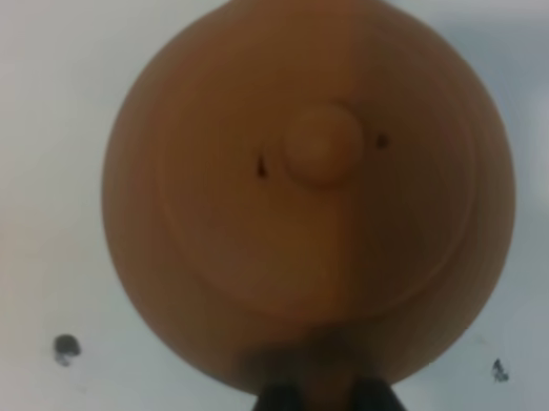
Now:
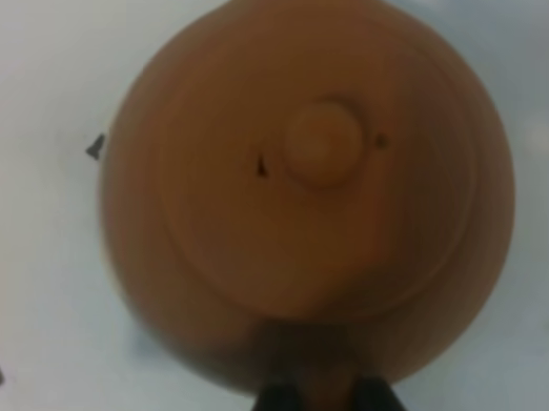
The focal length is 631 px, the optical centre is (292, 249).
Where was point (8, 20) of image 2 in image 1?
[107, 96]
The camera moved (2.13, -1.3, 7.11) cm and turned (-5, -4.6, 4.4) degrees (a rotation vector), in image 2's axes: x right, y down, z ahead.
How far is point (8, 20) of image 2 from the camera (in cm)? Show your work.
In image 1: (107, 96)
Lens distortion: small
Corrected for the turn = (107, 96) rotated by (5, 4.6, -4.4) degrees = (144, 53)
Disparity in x = 144 - 8 = 136 px
Pixels from centre = 144 - 292 = -148 px
Depth = (focal length * move right - pixels from centre * move ahead) / disparity = (631 * 2.13 - (-148) * 7.11) / 136 = (1344.03 - (-1052.28)) / 136 = 2396.31 / 136 = 17.6 cm
